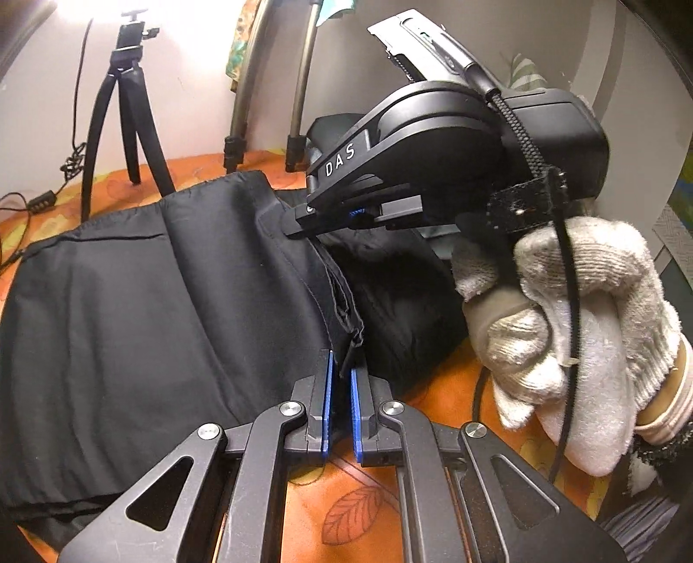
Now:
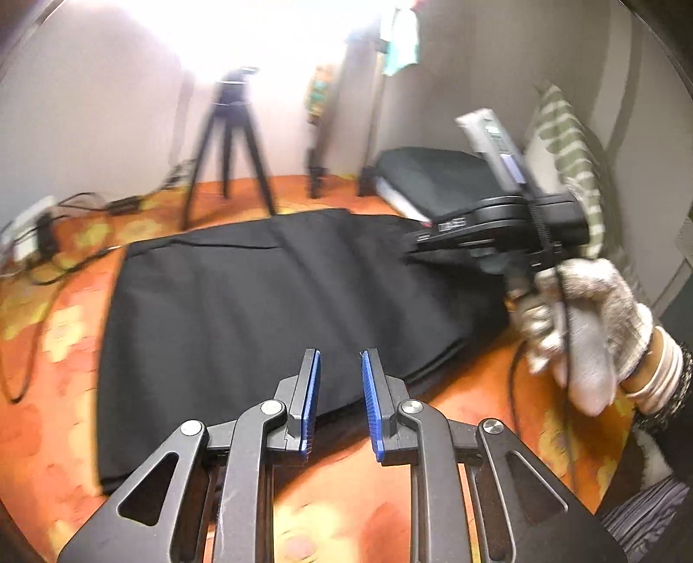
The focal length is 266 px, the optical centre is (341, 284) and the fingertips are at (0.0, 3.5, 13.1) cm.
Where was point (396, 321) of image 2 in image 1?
[296, 331]
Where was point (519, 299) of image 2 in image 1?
[477, 300]
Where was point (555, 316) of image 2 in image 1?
[555, 327]
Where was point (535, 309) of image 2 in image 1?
[516, 315]
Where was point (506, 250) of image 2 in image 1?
[451, 215]
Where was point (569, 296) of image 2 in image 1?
[583, 287]
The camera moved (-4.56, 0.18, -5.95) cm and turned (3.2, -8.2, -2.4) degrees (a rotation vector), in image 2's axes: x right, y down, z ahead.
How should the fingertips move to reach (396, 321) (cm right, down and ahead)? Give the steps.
Match in image 1: (296, 331)
Lens distortion: small
With the camera's turn undone = (296, 331) rotated by (-3.2, 8.2, 2.4) degrees = (332, 345)
Disparity in x = 332 − 396 = -64 px
Pixels from centre = 332 − 341 = -9 px
Depth = (focal length × move right − pixels from centre × move ahead) ÷ disparity = (266 × (-4.56) − (-9) × (-5.95)) ÷ (-64) = (-1212.96 − 53.55) ÷ (-64) = -1266.51 ÷ (-64) = 19.8 cm
Right of the camera = (x − centre x) × depth ÷ focal length = (396 − 341) × 19.8 ÷ 266 = 4.1 cm
Down from the camera = (y − centre y) × depth ÷ focal length = (321 − 284) × 19.8 ÷ 266 = 2.8 cm
Offset = (right, down, depth) − fingertips = (4.1, 2.8, 19.8) − (0.0, 3.5, 13.1) = (4.1, -0.7, 6.7) cm
Between the fingers? no
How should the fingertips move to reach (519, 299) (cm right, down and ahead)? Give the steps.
Match in image 1: (477, 300)
Lens distortion: too large to triangulate
Estimated depth ≈ 16.4 cm
Right of the camera ≈ 13.1 cm
Down from the camera ≈ 1.1 cm
Offset = (right, down, depth) − fingertips = (13.1, 1.1, 16.4) − (0.0, 3.5, 13.1) = (13.1, -2.4, 3.3) cm
Between the fingers? no
